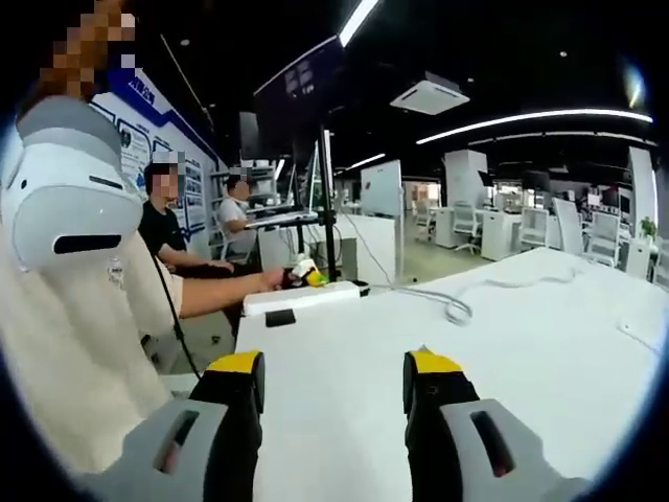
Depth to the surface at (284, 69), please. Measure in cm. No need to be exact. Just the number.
71

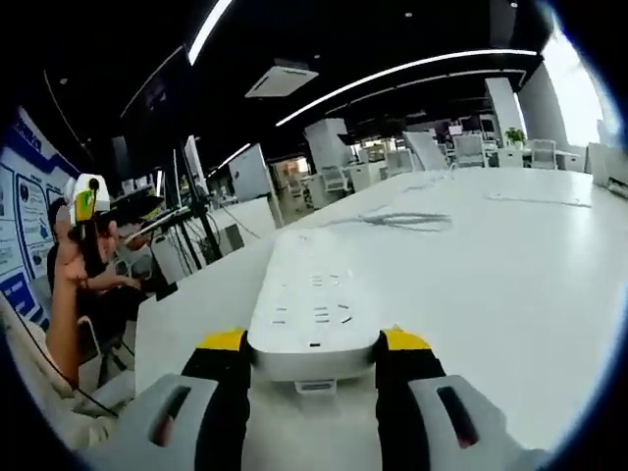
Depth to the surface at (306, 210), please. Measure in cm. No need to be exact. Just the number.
472

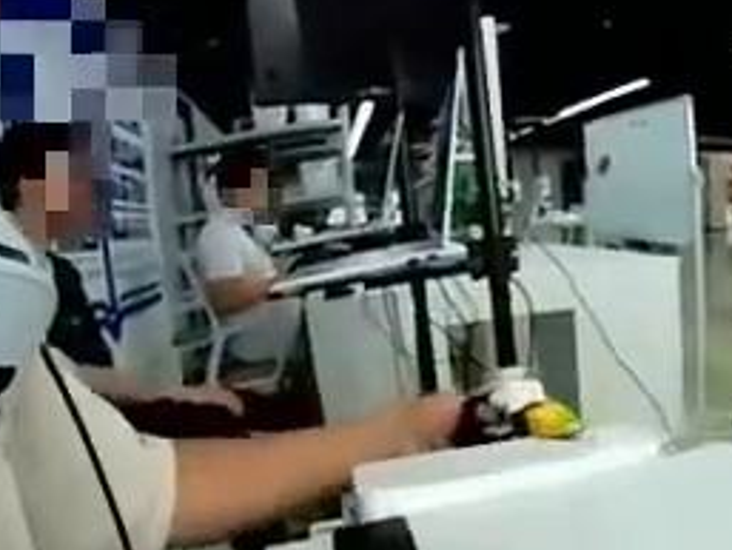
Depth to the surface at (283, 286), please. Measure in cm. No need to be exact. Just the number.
81

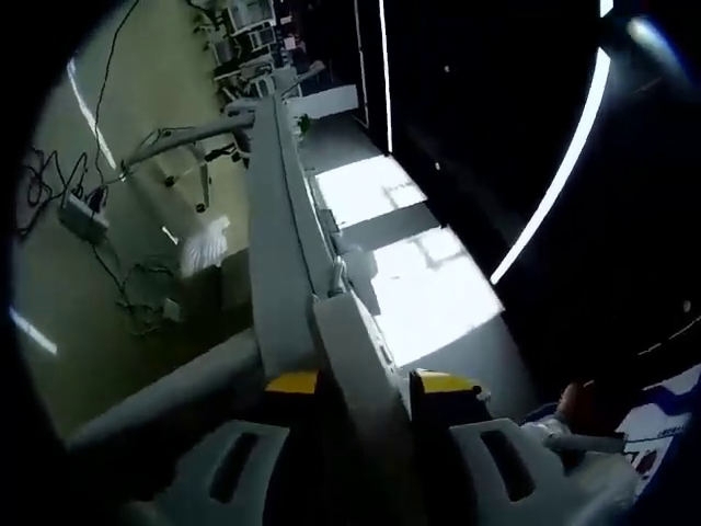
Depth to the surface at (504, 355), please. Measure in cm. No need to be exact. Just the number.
237

